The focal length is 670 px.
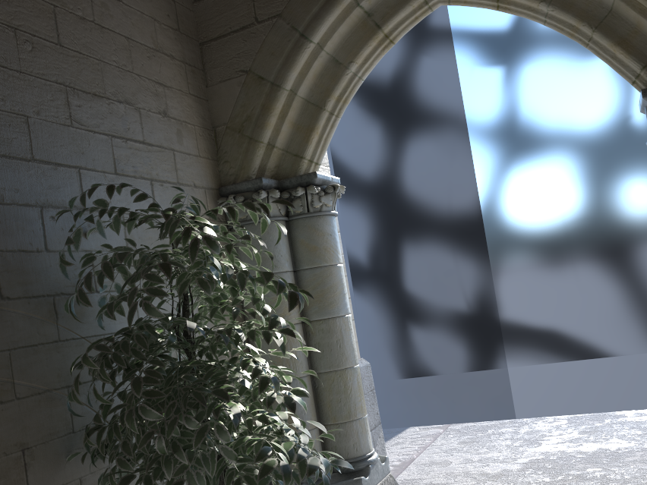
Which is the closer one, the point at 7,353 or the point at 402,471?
the point at 7,353

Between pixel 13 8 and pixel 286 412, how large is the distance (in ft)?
4.78

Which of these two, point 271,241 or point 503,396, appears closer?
point 271,241

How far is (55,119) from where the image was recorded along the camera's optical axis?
2139 millimetres

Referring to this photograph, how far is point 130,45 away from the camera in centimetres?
257

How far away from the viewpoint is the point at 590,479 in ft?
11.6

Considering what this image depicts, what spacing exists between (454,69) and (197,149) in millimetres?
2249

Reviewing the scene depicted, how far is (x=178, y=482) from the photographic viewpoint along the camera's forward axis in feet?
5.09

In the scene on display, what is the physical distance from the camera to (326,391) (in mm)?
2910

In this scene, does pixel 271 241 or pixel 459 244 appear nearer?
pixel 271 241

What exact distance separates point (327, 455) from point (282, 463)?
48 centimetres

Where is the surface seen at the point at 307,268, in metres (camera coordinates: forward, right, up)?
(2.96, -0.07, -0.11)

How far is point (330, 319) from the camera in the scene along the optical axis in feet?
9.64

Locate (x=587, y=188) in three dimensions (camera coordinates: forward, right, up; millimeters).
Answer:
(4128, 1605, 325)

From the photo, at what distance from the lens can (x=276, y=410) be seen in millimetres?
2063

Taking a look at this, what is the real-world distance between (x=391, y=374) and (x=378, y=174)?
4.54 feet

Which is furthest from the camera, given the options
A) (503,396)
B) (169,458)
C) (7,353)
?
(503,396)

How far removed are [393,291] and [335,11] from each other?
7.41 feet

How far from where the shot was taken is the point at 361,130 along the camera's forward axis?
473cm

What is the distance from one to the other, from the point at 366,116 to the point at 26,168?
303 cm

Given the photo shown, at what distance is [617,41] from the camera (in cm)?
250

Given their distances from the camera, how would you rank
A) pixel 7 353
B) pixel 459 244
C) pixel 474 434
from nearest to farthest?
pixel 7 353 → pixel 459 244 → pixel 474 434

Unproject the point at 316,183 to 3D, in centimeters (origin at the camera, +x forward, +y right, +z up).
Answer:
(297, -3, 26)
